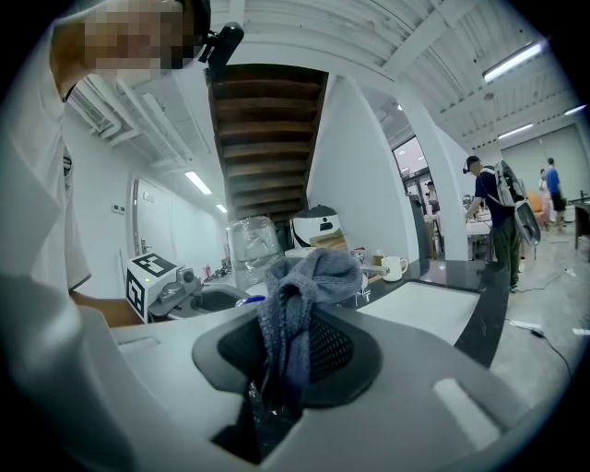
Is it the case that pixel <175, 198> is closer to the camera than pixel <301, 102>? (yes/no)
no
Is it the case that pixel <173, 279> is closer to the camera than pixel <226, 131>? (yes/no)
yes
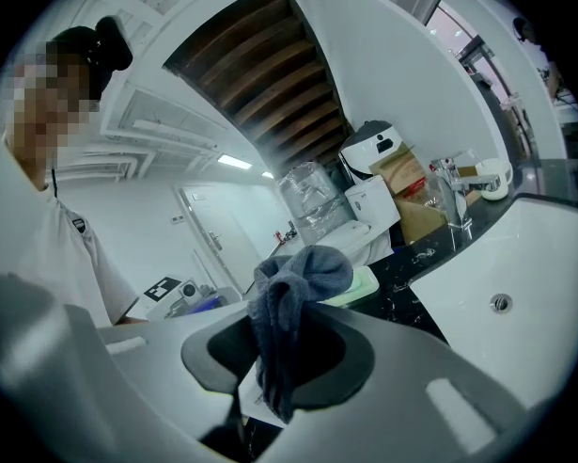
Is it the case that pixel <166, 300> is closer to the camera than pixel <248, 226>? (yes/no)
yes
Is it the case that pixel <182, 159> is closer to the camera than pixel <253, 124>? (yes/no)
no
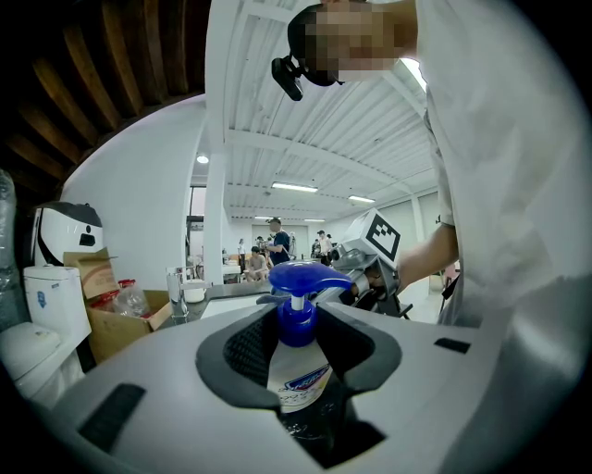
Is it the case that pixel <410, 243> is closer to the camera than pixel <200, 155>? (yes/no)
no
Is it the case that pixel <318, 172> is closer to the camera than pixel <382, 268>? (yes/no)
no
